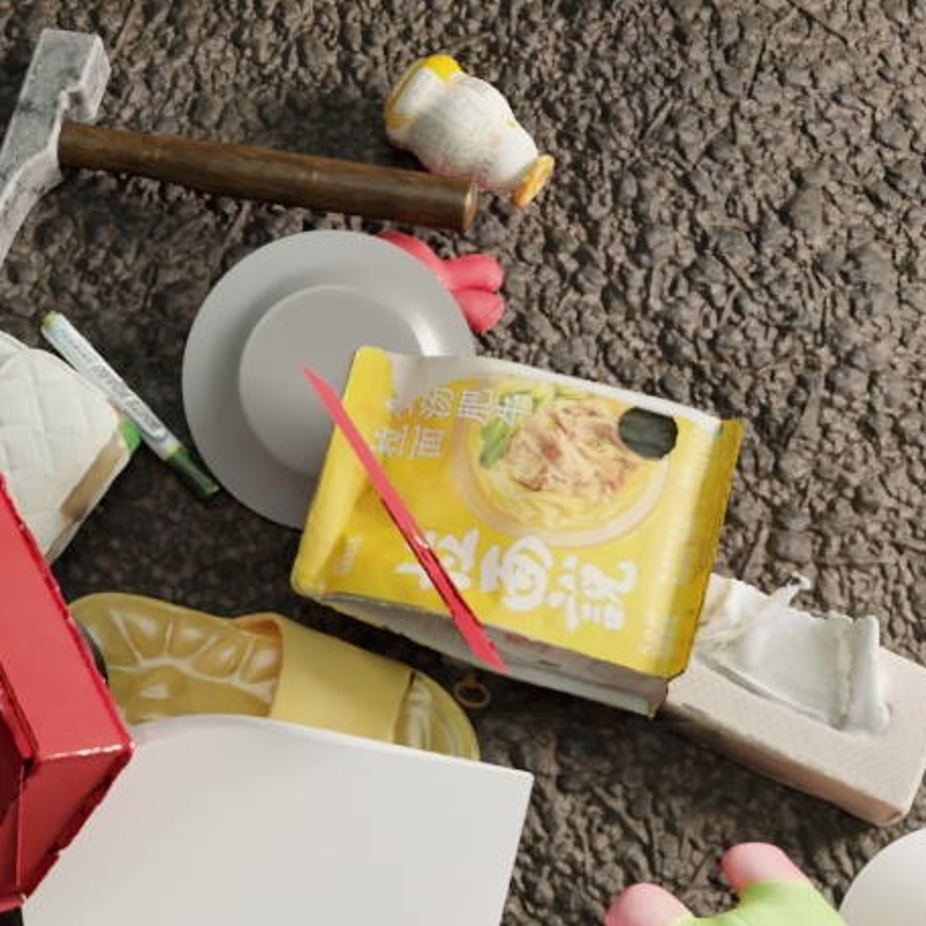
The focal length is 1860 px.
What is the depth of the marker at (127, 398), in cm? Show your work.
Opposite edges: (43, 317), (216, 497)
True span across the line of sight: about 15.0 cm
Apparent span = sqrt((216 - 43)^2 + (497 - 317)^2) = 250 px
Distance = focal length * true span / apparent span = 1860 * 15.0 / 250 = 111.6 cm
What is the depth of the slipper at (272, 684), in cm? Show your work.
Opposite edges: (70, 604), (477, 757)
True span across the line of sight: about 24.7 cm
Apparent span = sqrt((477 - 70)^2 + (757 - 604)^2) = 435 px
Distance = focal length * true span / apparent span = 1860 * 24.7 / 435 = 105.6 cm
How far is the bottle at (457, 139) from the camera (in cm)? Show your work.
Opposite edges: (397, 81), (542, 188)
True span across the line of sight: about 11.3 cm
Apparent span = sqrt((542 - 397)^2 + (188 - 81)^2) = 180 px
Distance = focal length * true span / apparent span = 1860 * 11.3 / 180 = 116.8 cm
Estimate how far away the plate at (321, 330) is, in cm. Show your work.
Opposite edges: (219, 484), (435, 270)
True span across the line of sight: about 18.2 cm
Apparent span = sqrt((435 - 219)^2 + (484 - 270)^2) = 304 px
Distance = focal length * true span / apparent span = 1860 * 18.2 / 304 = 111.4 cm
